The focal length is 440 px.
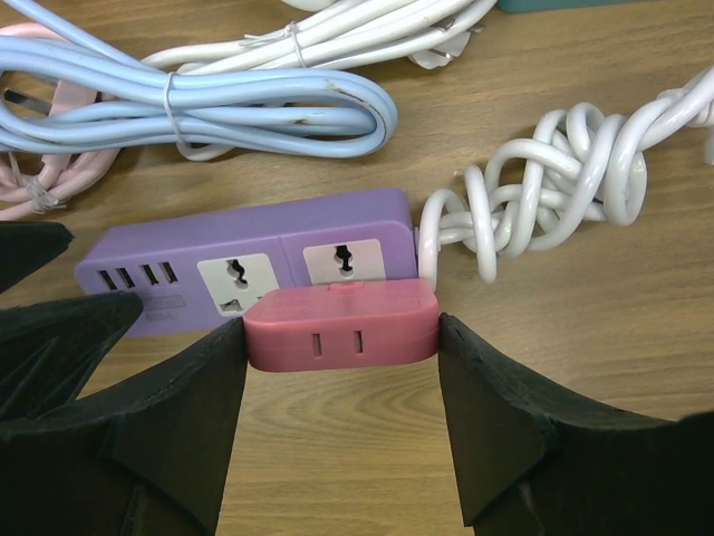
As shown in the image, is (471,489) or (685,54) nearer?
(471,489)

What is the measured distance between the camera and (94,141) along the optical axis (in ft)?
0.608

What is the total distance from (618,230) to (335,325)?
167 mm

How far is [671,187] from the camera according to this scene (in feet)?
0.708

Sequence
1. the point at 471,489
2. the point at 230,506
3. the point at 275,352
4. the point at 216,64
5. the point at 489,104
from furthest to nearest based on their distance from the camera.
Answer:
the point at 230,506, the point at 489,104, the point at 216,64, the point at 275,352, the point at 471,489

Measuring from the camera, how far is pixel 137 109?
191mm

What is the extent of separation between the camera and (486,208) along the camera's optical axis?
0.182 m

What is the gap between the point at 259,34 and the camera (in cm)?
22.7

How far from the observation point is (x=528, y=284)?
0.228 meters

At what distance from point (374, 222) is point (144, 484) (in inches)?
5.04

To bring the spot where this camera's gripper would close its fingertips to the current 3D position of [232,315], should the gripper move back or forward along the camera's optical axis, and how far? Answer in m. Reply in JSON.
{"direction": "forward", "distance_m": 0.063}

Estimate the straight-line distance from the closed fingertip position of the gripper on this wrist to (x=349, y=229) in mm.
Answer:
50

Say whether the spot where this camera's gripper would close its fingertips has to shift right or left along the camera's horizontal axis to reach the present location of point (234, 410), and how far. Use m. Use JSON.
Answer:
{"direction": "left", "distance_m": 0.032}

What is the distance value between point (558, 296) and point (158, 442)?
0.665 feet

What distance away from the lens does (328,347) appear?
0.138 metres

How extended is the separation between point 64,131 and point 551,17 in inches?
8.98

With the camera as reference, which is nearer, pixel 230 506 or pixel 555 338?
pixel 555 338

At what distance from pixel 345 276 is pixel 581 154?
0.351 feet

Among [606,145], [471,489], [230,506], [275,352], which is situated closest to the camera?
[471,489]

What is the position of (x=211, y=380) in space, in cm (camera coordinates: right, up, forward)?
(-3.7, -2.8, 11.1)

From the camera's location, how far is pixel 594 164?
0.544 ft

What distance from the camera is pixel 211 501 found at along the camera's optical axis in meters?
0.111

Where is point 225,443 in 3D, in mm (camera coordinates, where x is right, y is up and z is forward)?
(-37, -48, 122)

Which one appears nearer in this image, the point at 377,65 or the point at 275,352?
the point at 275,352

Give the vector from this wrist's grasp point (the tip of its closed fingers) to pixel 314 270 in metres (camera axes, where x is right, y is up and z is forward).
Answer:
(-0.015, 0.019, 0.046)

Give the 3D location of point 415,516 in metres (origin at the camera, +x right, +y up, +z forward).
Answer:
(0.032, -0.140, 0.250)
